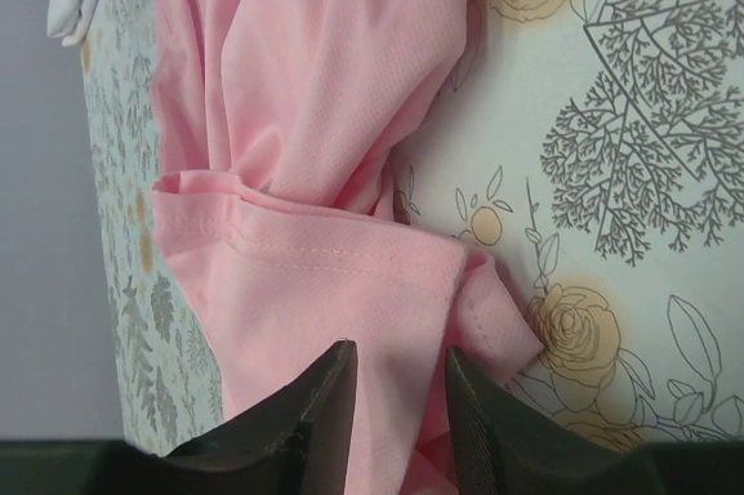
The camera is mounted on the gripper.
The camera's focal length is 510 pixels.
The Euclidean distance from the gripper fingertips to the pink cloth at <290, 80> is 110 millimeters.
